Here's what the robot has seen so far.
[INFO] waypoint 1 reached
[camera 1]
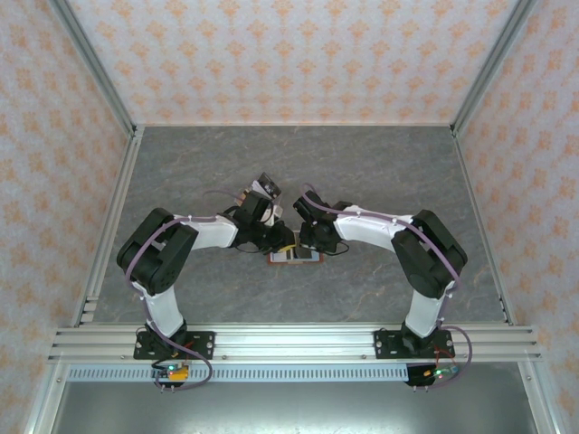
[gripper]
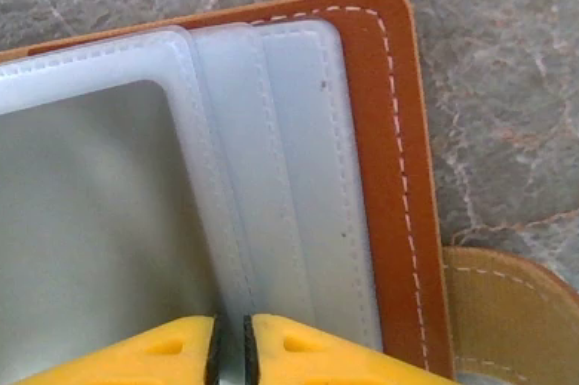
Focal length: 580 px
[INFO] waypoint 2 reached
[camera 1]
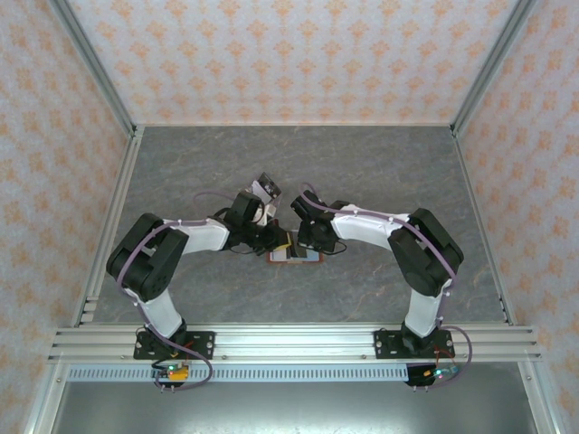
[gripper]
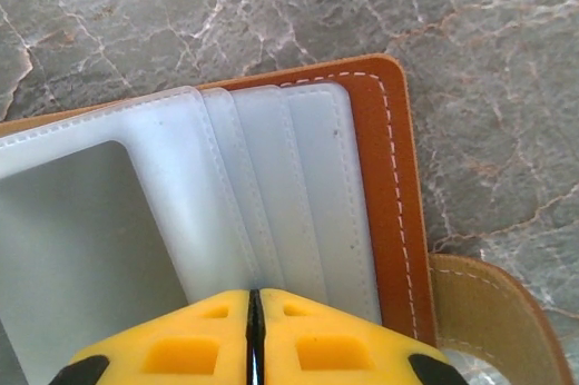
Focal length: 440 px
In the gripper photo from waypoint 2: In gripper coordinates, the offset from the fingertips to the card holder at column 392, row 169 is 2 centimetres right, 3 centimetres up and 0 centimetres forward.
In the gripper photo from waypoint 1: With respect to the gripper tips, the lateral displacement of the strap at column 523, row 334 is 4 centimetres right.
